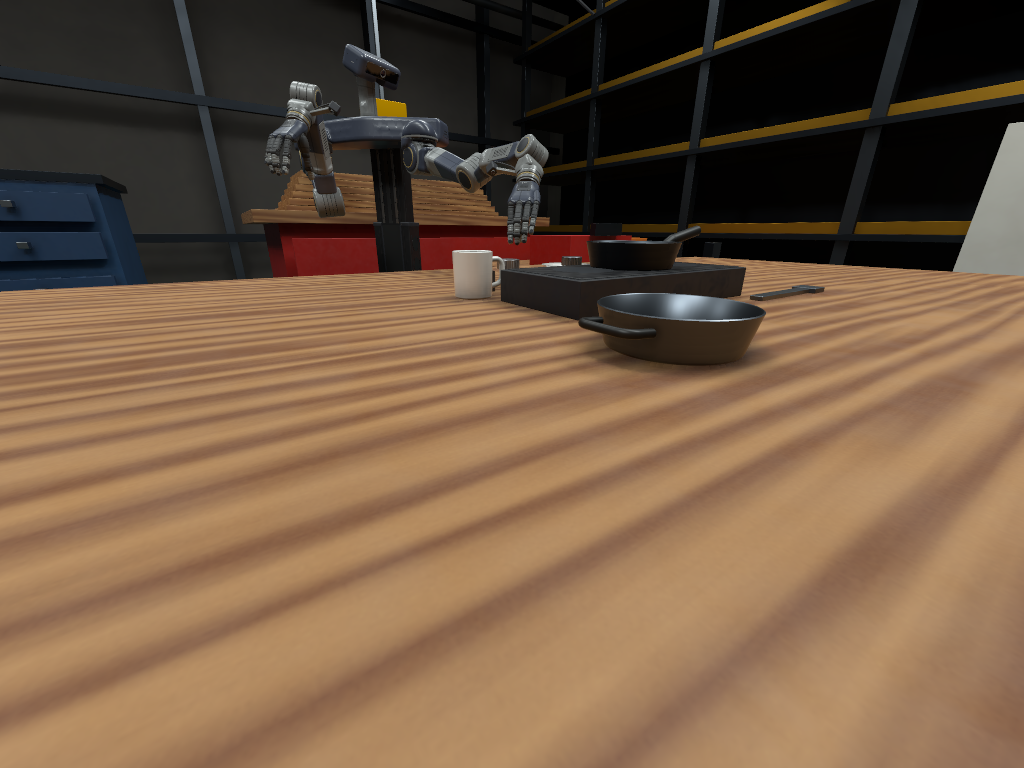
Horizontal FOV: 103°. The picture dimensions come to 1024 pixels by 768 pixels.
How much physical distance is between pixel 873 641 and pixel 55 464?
15.91 inches

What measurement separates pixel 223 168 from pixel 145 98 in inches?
35.09

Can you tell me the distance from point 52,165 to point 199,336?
253.40 inches

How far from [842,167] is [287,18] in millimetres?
6683

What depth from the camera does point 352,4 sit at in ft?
17.852

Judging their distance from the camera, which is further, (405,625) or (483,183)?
(483,183)

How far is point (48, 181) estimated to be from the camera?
8.919 ft

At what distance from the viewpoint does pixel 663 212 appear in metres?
5.654

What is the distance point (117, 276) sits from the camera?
3041 mm

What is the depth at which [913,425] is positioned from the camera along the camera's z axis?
29.1 cm

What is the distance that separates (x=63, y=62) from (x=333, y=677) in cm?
709.4

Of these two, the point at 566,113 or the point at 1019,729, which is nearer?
the point at 1019,729

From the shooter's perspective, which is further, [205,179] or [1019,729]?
[205,179]

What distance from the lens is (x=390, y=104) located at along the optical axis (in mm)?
2588

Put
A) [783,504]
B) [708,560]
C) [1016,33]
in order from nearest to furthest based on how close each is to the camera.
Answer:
[708,560]
[783,504]
[1016,33]

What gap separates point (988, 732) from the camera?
112 mm

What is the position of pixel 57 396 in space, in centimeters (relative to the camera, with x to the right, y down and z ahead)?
(-37.3, 1.0, 33.2)

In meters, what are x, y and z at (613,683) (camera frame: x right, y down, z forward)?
(0.031, 0.092, 0.124)

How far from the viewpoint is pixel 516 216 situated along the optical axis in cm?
95.2

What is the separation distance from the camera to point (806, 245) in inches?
171.50

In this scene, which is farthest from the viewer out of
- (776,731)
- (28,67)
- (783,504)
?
(28,67)

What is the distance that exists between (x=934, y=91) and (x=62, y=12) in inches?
326.61

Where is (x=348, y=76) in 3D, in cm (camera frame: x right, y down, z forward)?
(-228.5, -429.7, 565.0)
